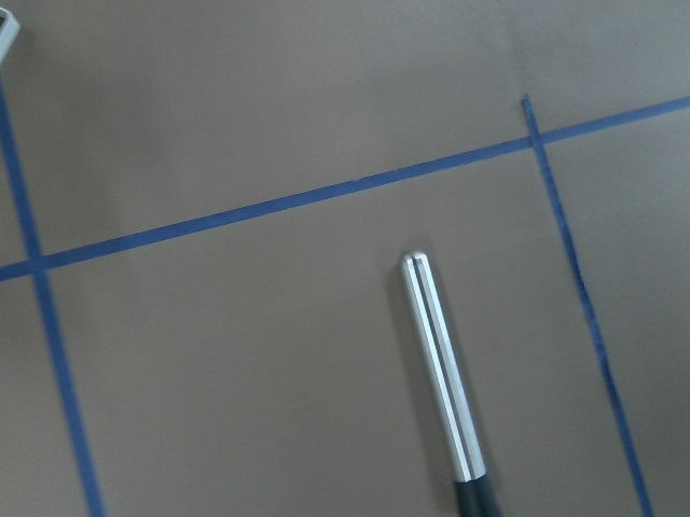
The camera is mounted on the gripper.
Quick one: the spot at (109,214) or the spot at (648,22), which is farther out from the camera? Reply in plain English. The spot at (648,22) is farther.
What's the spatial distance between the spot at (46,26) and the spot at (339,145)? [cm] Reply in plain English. Estimated: 22.8 centimeters.
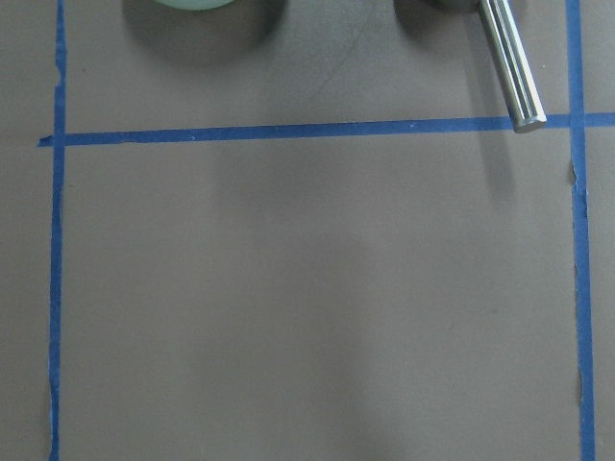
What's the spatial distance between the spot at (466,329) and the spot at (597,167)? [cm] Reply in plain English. Estimated: 15.1 centimeters.
